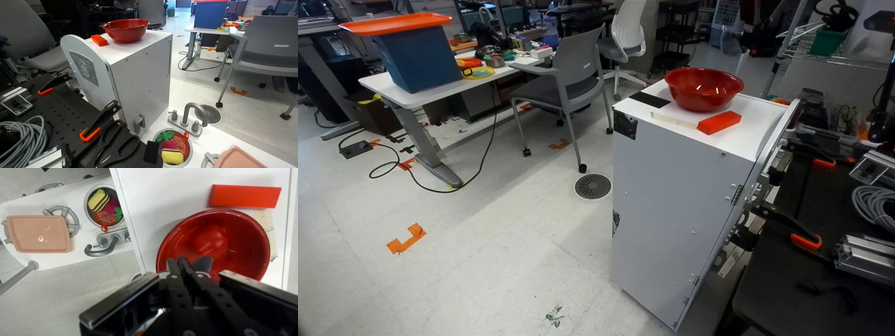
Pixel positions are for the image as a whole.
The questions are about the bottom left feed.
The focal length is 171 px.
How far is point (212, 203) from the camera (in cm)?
24.4
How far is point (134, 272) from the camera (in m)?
1.23
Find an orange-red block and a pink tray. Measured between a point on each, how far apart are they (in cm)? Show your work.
Orange-red block: pixel (245, 196), depth ~ 24.0 cm
Pink tray: pixel (38, 233), depth ~ 64.4 cm
Difference in the image plane ~ 55.2 cm
Depth difference = 64.4 - 24.0 = 40.4 cm
Straight-line distance = sqrt(difference in the image plane**2 + depth difference**2) = sqrt(55.2**2 + 40.4**2) = 68.4 cm
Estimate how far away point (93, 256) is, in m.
0.53
